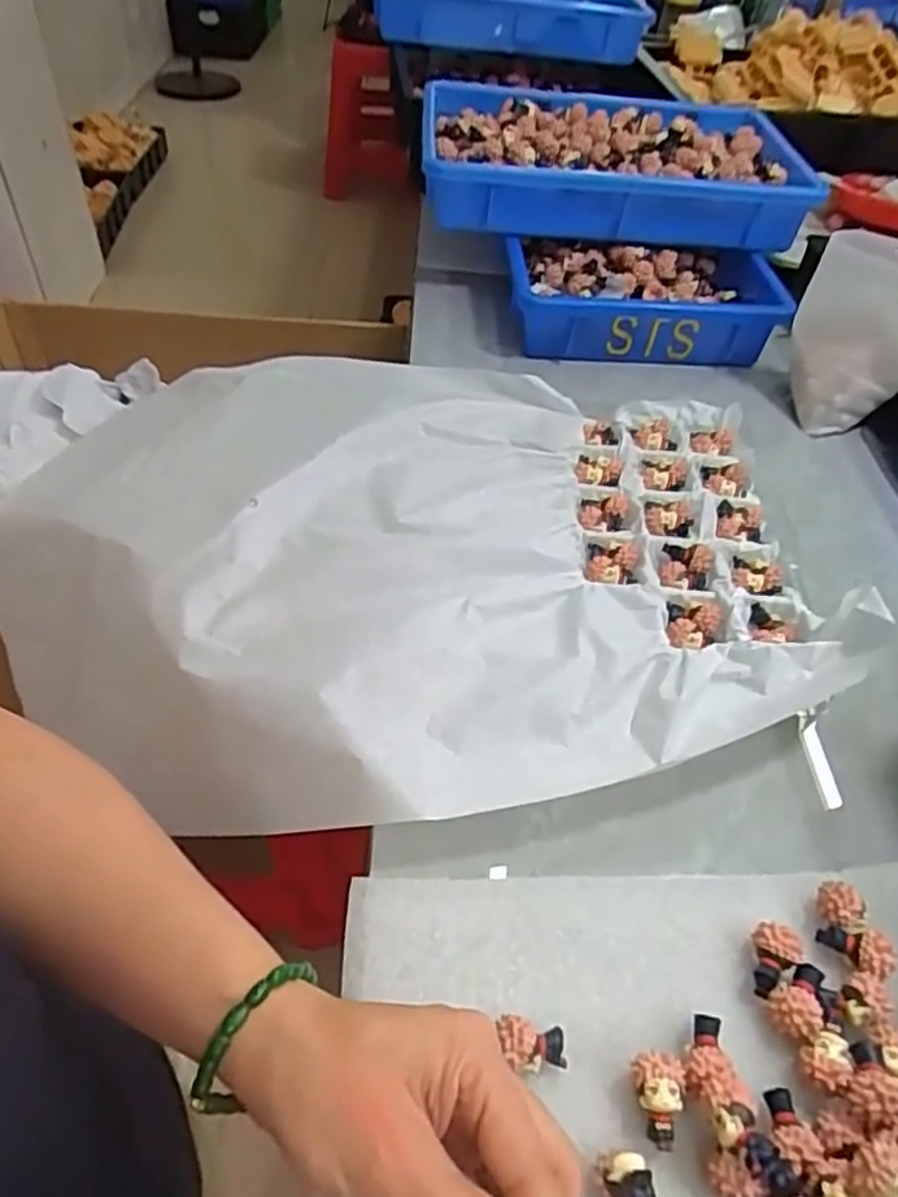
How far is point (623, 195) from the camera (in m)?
0.758
